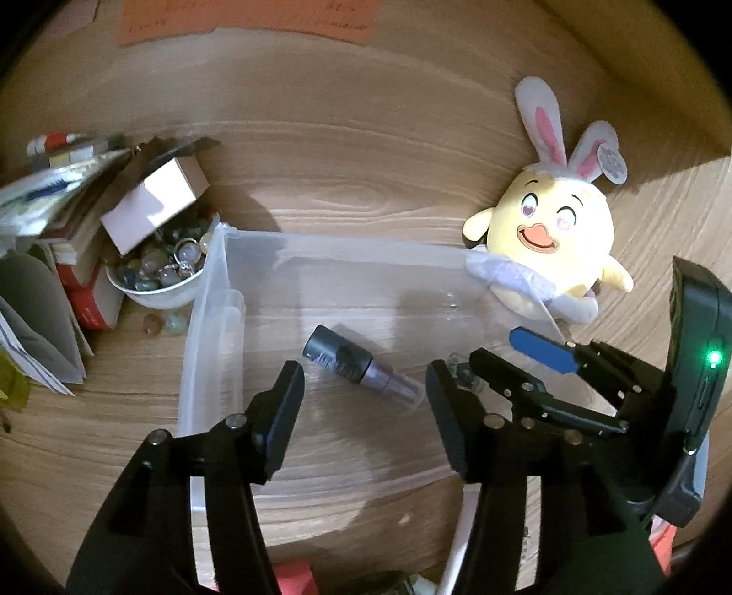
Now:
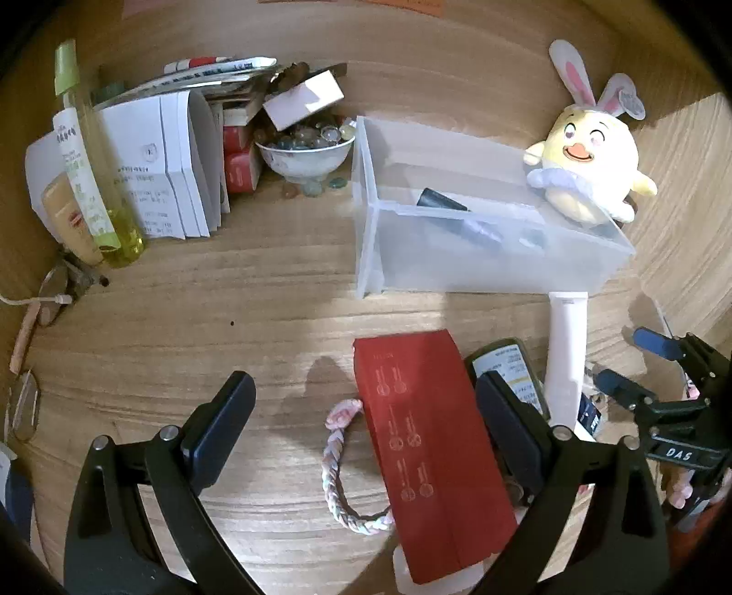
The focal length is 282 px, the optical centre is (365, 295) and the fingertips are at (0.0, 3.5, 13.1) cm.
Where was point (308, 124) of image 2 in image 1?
[161, 238]
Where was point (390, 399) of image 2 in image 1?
out of view
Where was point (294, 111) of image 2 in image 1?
[137, 227]
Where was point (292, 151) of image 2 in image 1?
[136, 292]
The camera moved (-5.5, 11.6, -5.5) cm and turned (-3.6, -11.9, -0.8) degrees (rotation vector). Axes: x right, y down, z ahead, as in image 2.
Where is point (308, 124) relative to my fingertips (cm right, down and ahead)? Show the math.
Same point in image 1: (161, 238)
Lens distortion: too large to triangulate
Estimated depth ≈ 24.2 cm
Right of the camera ≈ -5.7 cm
Down from the camera ≈ -17.3 cm
Offset = (right, down, depth) − fingertips = (-5.7, -17.3, 24.2) − (0.0, 3.5, 13.1) = (-5.7, -20.8, 11.1) cm
Would closing now pinch that exact spot? no
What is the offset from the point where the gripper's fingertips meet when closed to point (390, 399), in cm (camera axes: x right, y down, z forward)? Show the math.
Same point in image 1: out of view, so can't triangulate
Estimated depth ≈ 12.2 cm
Right of the camera ≈ 1.1 cm
Down from the camera ≈ 4.7 cm
Offset = (right, down, depth) − fingertips = (1.1, 4.7, 12.2) − (0.0, 3.5, 13.1) = (1.1, 1.2, -0.9) cm
Would closing now pinch that exact spot? yes
